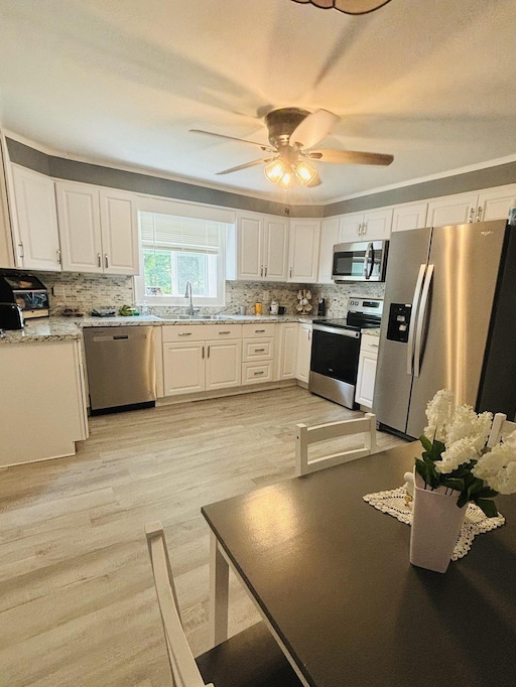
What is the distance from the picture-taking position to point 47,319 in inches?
137

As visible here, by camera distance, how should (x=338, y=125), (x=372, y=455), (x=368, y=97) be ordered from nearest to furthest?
(x=372, y=455) < (x=368, y=97) < (x=338, y=125)

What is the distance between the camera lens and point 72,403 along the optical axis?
2.71m

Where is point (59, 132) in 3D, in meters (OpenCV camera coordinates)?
(-1.55, -1.65, 2.99)

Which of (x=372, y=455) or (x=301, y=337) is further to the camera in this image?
(x=301, y=337)

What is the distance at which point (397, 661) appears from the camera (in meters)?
0.57

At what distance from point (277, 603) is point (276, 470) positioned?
1925mm

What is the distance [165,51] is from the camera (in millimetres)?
1858

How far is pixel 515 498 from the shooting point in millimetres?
1055

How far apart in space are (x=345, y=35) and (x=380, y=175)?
2064 mm

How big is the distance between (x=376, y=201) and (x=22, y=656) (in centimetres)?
443

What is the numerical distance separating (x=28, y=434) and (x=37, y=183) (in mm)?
2162

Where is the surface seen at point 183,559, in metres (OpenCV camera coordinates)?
(-0.37, 1.10, 1.72)

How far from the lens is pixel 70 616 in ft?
4.67

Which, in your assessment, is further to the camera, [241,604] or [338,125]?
[338,125]

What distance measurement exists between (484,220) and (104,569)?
3.64 metres

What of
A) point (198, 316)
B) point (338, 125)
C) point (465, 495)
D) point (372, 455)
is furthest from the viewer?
point (198, 316)

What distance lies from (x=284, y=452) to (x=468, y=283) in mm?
1889

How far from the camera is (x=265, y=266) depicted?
15.4 ft

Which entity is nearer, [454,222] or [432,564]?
[432,564]

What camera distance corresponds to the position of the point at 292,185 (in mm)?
3776

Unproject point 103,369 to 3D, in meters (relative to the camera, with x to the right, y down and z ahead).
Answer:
(-1.49, 0.26, 3.47)

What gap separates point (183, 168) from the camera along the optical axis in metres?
3.73
